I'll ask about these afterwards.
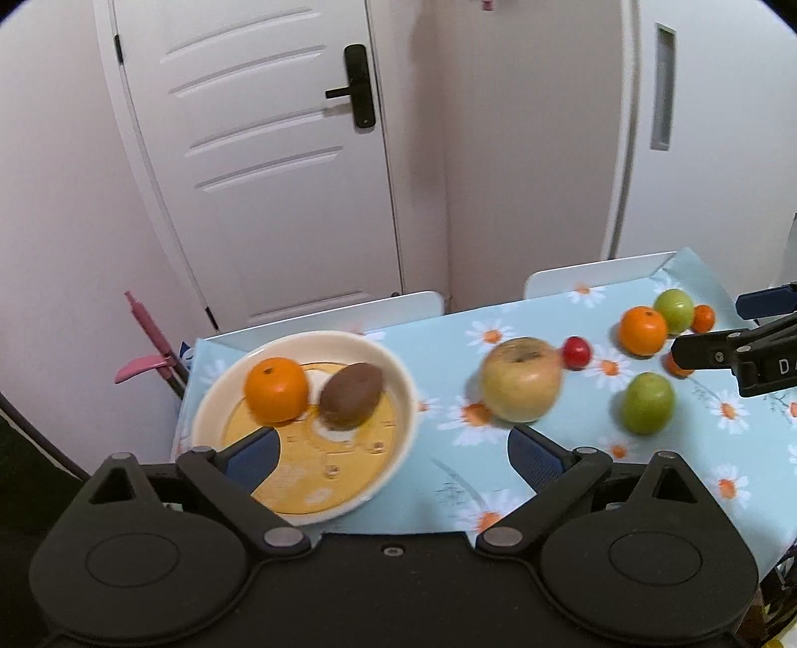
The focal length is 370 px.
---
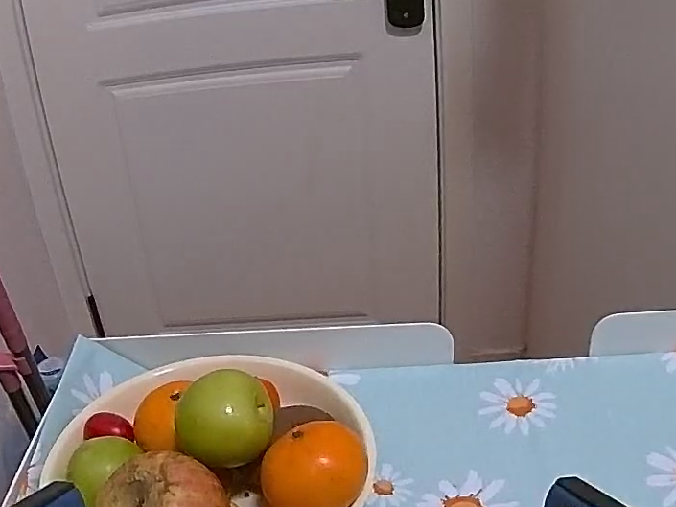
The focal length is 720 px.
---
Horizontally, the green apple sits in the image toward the left.
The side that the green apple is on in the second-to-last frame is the right.
